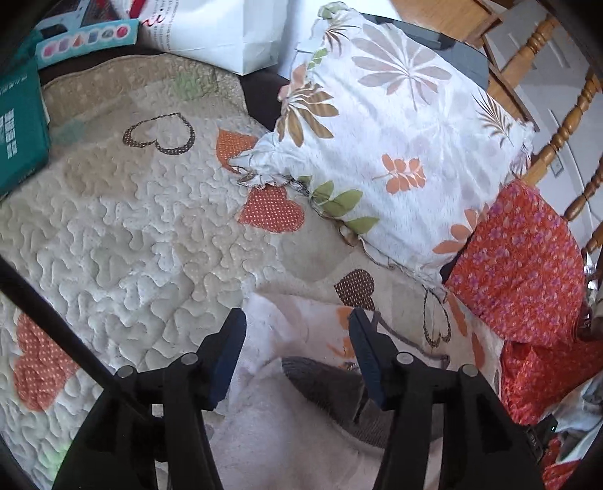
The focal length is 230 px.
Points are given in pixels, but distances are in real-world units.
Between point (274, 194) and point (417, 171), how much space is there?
0.712 feet

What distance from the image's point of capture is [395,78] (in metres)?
0.259

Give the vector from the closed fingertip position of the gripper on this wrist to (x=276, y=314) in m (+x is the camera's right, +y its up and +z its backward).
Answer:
(-0.022, -0.026, -0.092)

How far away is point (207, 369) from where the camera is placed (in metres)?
0.069

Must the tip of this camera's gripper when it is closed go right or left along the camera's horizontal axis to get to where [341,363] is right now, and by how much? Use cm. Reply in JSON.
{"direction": "right", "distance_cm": 4.7}

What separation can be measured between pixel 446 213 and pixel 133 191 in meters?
0.428

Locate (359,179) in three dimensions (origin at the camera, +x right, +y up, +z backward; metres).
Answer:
(0.088, 0.104, -0.314)

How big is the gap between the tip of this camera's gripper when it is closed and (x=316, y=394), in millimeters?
104

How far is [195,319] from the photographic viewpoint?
0.602 ft

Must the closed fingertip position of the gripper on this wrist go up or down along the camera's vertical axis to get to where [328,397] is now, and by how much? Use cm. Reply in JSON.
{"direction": "down", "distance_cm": 9.5}

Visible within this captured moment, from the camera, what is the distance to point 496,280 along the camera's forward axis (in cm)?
42.2

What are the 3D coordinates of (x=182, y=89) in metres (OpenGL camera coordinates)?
(-0.225, 0.316, -0.323)

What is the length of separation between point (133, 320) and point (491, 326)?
0.826 metres

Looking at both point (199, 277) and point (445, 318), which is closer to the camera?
point (199, 277)

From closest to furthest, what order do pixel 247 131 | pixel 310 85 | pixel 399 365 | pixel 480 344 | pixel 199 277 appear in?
1. pixel 399 365
2. pixel 199 277
3. pixel 310 85
4. pixel 247 131
5. pixel 480 344

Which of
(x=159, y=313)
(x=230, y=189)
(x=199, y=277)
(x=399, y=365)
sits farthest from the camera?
(x=230, y=189)

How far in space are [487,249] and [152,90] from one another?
0.751m

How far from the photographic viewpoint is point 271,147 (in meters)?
0.317

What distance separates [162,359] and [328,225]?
27.4 centimetres

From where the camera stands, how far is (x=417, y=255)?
0.357m

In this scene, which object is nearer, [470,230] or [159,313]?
[159,313]

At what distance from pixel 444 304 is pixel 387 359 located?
0.421 metres

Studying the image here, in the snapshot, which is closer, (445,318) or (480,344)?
(445,318)

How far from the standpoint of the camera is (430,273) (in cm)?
39.2

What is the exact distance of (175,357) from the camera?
0.156 meters

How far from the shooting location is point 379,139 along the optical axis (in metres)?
0.297

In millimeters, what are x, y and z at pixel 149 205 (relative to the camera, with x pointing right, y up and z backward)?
(-158, 50, -204)
